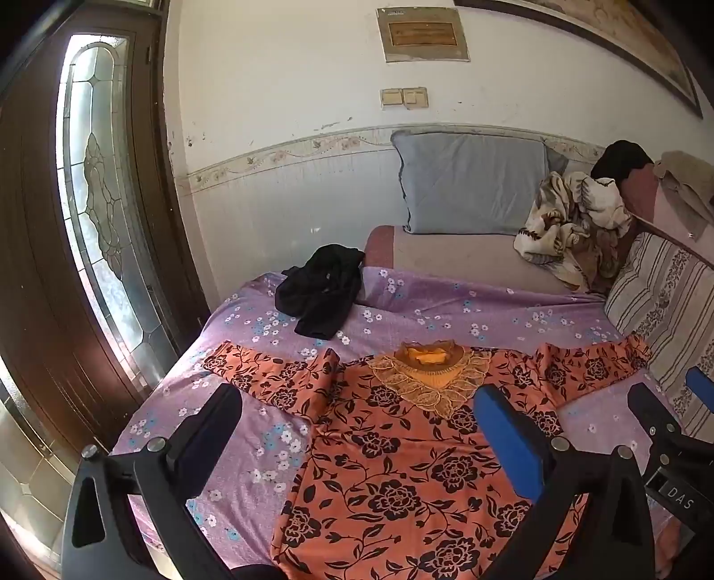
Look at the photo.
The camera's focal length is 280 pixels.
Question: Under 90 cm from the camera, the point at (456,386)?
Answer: Yes.

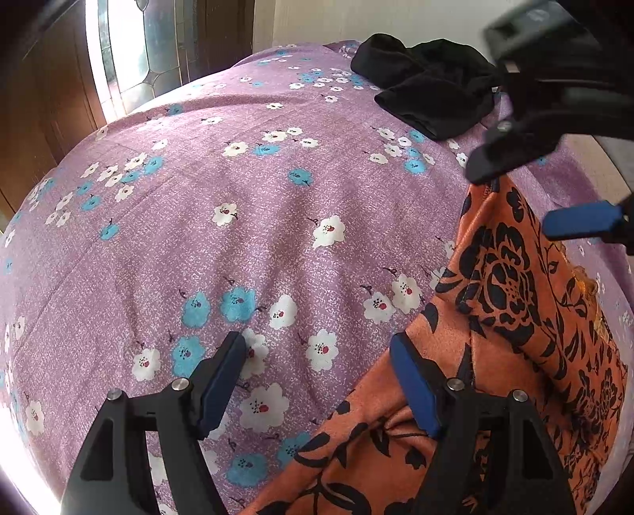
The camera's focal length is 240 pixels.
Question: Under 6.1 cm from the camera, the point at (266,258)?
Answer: No.

